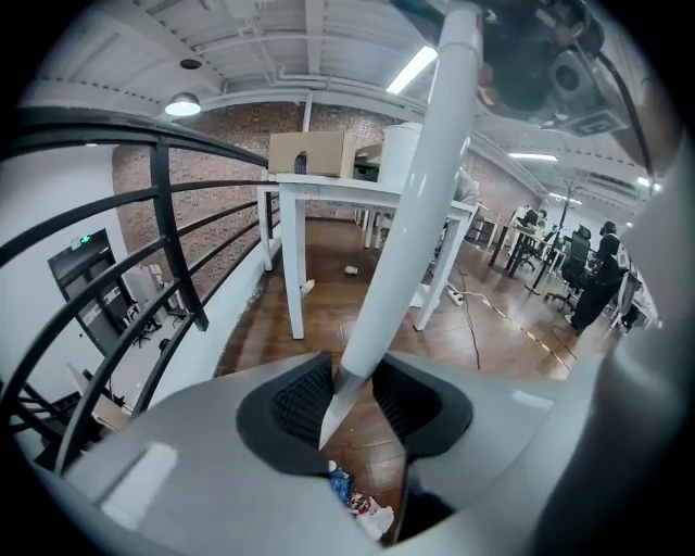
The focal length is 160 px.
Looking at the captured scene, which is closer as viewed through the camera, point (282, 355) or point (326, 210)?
point (282, 355)

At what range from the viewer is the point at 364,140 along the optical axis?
271.3cm

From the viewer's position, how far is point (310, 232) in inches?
100.80

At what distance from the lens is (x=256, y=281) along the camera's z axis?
1.22 metres

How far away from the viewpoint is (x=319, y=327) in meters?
0.92

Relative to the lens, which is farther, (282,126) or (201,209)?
(201,209)

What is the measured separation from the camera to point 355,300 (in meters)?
1.18

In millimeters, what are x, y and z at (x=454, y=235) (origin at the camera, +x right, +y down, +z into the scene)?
(504, -179, 684)

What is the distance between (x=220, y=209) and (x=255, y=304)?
318.2 cm

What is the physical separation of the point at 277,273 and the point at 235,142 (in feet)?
10.22

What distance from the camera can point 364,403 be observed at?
0.57m

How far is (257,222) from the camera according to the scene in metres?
1.35

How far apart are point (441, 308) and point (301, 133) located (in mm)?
1382

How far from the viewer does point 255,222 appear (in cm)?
131.7

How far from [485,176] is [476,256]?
283.7cm

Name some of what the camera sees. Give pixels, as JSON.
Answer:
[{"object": "white pole", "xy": [418, 196]}, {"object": "trash", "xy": [355, 508]}]

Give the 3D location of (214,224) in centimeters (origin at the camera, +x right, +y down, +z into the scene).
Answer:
(-294.6, -107.9, 295.9)
